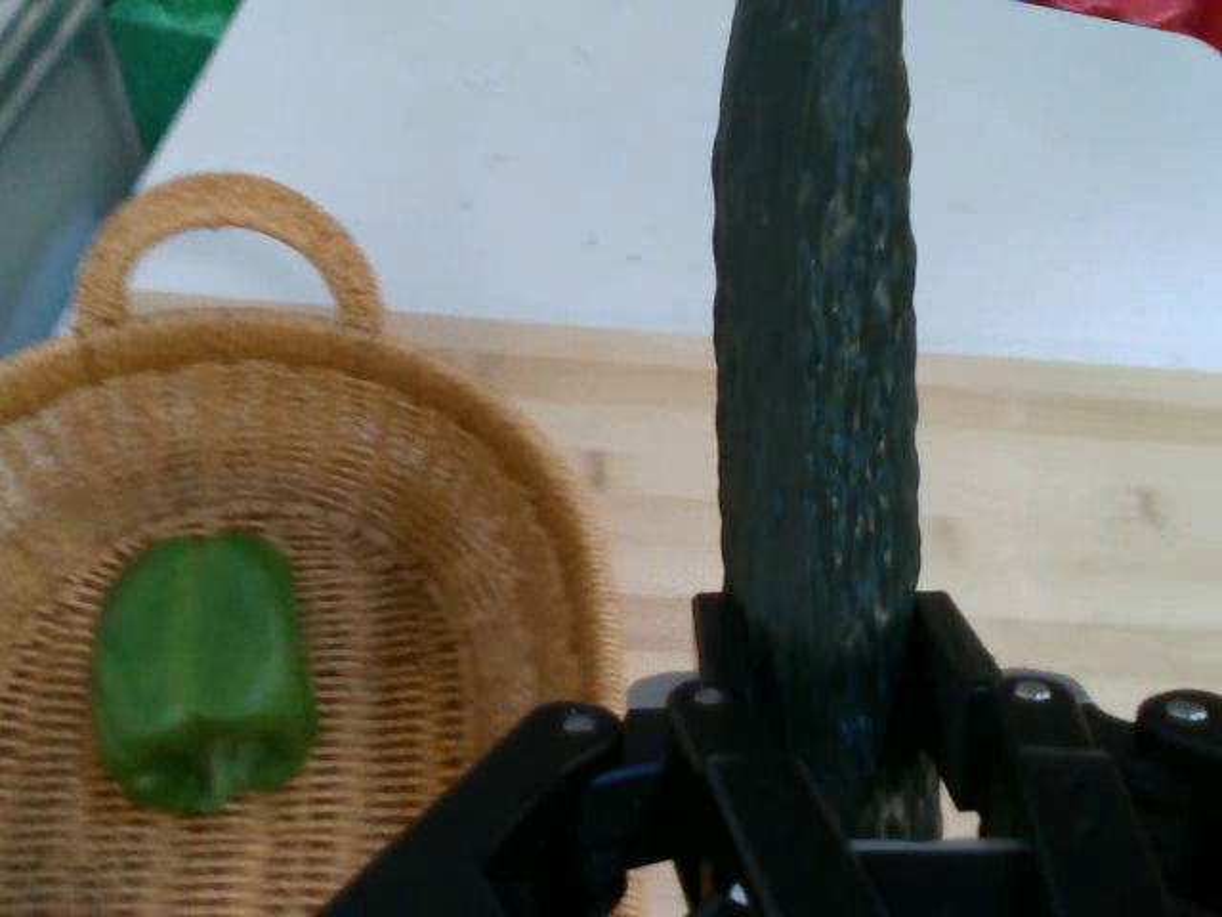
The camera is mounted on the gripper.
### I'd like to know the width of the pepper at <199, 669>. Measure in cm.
6.7

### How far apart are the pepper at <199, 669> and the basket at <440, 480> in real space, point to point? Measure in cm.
12.7

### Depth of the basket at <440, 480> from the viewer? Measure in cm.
46.1

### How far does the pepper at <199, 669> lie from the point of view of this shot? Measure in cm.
36.6

